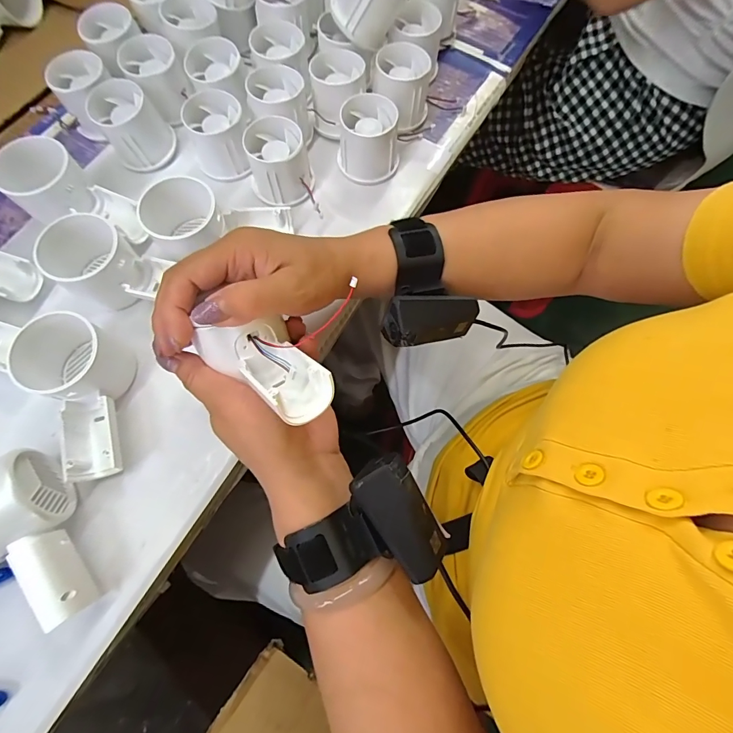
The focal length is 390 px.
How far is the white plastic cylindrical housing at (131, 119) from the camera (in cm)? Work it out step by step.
Opposite edges: (101, 83), (163, 167)
Actual size ~ 9.7 cm
Size in the image = sqrt((163 - 101)**2 + (167 - 83)**2) = 104 px
Distance = focal length * actual size / size in the image = 390 * 9.7 / 104 = 36.4 cm
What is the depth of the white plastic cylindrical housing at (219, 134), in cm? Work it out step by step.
Opposite edges: (204, 90), (234, 180)
Actual size ~ 8.8 cm
Size in the image = sqrt((234 - 204)**2 + (180 - 90)**2) = 95 px
Distance = focal length * actual size / size in the image = 390 * 8.8 / 95 = 36.1 cm
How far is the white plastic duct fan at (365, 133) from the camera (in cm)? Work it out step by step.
Opposite edges: (368, 92), (368, 185)
Actual size ~ 8.5 cm
Size in the image = 185 - 92 = 93 px
Distance = focal length * actual size / size in the image = 390 * 8.5 / 93 = 35.6 cm
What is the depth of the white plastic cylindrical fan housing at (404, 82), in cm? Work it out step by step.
Opposite edges: (401, 41), (401, 133)
Actual size ~ 9.1 cm
Size in the image = 133 - 41 = 92 px
Distance = focal length * actual size / size in the image = 390 * 9.1 / 92 = 38.6 cm
